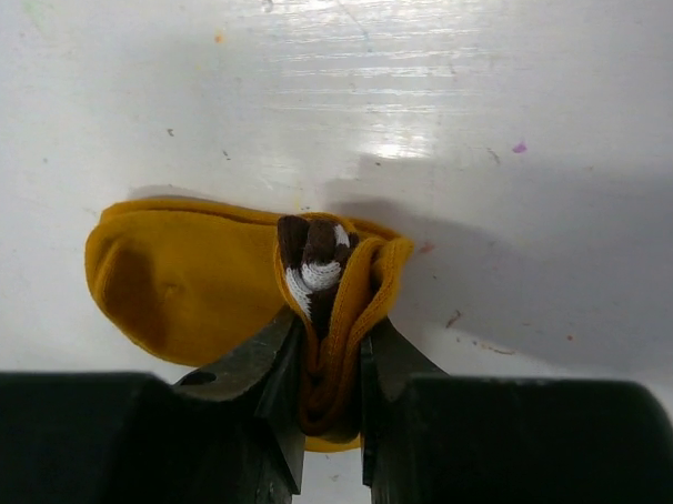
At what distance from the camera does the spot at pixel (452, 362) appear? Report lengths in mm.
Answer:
Looks like 154mm.
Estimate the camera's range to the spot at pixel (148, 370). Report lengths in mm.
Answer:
I'd say 259mm.
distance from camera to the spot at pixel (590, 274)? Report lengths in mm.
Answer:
Around 118mm.
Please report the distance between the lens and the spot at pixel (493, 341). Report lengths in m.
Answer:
Maybe 0.142m.
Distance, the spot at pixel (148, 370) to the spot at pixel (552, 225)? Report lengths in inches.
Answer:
Estimated: 9.2in.
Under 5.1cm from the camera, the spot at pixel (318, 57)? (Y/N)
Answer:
N
